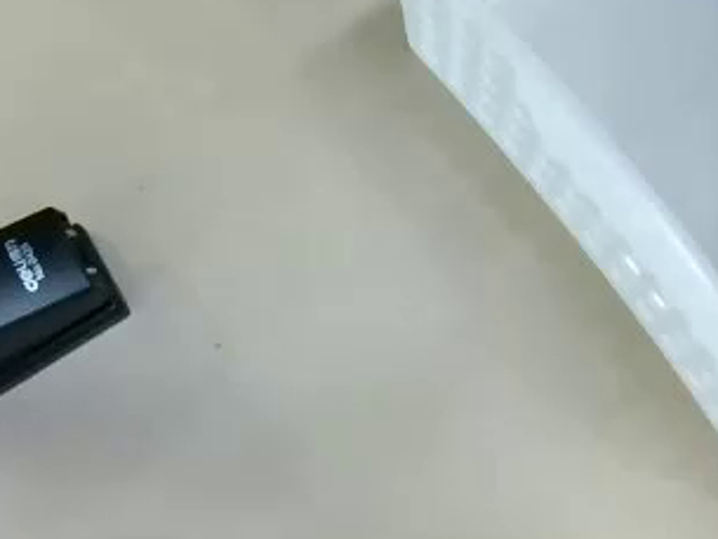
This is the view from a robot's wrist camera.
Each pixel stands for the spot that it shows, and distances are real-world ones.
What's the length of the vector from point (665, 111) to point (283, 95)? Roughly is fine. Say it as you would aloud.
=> twelve centimetres
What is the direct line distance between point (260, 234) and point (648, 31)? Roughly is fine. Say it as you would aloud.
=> fifteen centimetres
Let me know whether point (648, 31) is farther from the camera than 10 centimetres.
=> yep
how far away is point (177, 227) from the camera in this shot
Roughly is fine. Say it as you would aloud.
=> twenty-five centimetres
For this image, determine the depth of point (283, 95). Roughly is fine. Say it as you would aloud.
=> twenty-six centimetres
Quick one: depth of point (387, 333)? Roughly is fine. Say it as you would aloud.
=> twenty-five centimetres
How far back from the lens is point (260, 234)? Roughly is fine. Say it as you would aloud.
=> twenty-five centimetres
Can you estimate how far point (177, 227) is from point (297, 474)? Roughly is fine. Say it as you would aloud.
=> eight centimetres
